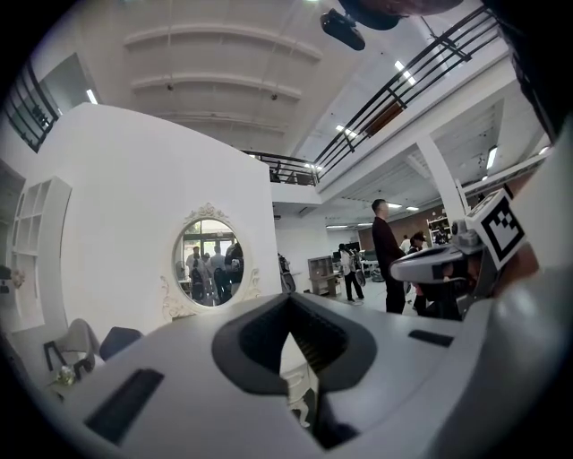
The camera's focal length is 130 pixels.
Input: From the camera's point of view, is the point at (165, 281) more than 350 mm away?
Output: Yes.
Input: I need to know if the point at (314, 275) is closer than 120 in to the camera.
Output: No.
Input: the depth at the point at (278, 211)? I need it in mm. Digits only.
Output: 3472
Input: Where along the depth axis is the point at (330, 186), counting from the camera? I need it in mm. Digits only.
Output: 2984
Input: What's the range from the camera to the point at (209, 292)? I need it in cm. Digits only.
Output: 75
